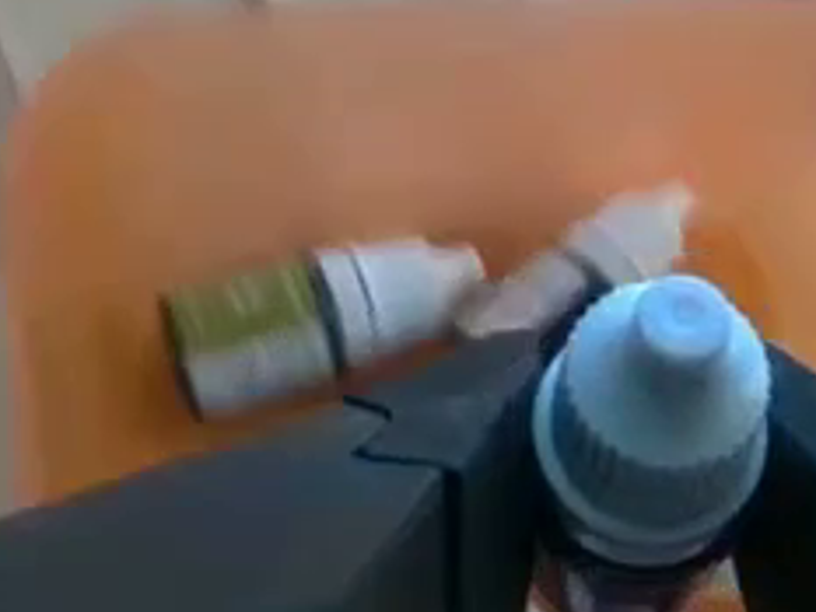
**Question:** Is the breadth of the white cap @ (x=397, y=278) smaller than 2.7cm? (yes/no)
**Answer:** yes

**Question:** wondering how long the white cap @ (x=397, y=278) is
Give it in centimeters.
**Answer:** approx. 2.2cm

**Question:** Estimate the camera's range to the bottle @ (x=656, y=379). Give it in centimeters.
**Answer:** approx. 7.7cm

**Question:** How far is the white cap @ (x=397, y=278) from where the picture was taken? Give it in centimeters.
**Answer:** approx. 15.5cm

